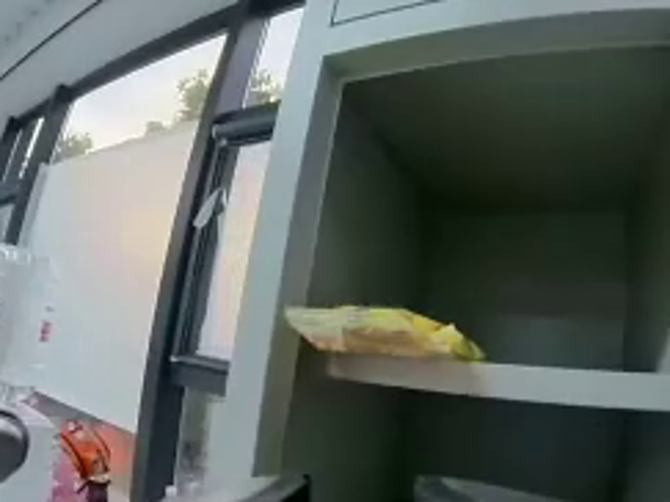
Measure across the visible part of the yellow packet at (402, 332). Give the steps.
True span ≈ 10.5 cm
Endpoints: (289, 326), (466, 336)
Apparent span = √((466 − 289)² + (336 − 326)²) = 177 px
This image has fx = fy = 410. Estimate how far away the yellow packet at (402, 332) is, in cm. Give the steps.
Depth = focal length × true span ÷ apparent span = 410 × 10.5 ÷ 177 = 24.3 cm
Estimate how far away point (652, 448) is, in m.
0.320
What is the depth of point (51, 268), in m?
1.048
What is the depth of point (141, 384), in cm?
134.7
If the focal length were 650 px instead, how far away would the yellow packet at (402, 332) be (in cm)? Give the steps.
Depth = focal length × true span ÷ apparent span = 650 × 10.5 ÷ 177 = 38.6 cm
